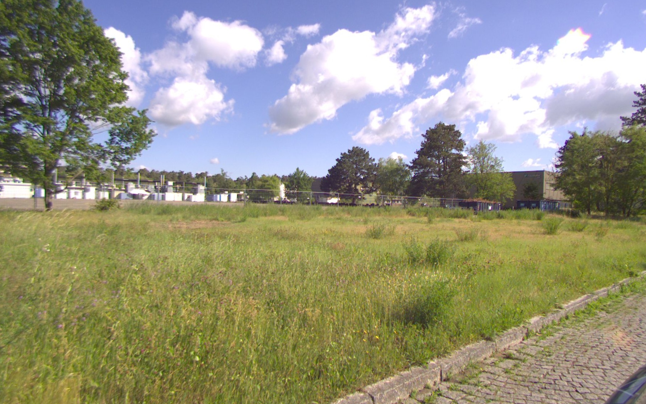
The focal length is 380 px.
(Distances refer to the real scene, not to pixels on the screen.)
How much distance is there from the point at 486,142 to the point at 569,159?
121ft

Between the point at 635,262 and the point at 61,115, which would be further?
the point at 61,115

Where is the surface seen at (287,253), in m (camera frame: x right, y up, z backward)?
(-0.74, -1.04, -8.12)

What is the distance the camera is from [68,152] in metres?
20.6

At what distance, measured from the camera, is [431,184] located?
256 feet

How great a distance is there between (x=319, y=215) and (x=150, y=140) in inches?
457

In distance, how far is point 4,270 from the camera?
14.9 ft

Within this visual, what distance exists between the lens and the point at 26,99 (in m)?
19.4

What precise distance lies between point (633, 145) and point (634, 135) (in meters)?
1.02

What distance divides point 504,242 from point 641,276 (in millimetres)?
5441

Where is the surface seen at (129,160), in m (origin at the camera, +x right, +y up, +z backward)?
(-12.26, 2.49, -24.13)

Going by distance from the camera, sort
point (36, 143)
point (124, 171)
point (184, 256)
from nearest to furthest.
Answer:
point (184, 256) < point (36, 143) < point (124, 171)

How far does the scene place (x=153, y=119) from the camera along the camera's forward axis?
77.2 ft

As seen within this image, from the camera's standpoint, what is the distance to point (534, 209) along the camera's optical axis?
37457 millimetres

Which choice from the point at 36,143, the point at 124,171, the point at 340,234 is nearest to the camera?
the point at 340,234

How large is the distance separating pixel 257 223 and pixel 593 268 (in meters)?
12.9

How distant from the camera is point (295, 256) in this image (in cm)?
723

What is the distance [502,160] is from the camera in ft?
255

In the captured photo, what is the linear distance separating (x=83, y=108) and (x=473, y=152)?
7406 cm

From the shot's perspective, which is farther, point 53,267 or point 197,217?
point 197,217

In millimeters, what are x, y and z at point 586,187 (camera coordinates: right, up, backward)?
(30442, 1606, -44403)

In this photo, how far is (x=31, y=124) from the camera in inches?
857

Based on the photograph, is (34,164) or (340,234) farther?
(34,164)
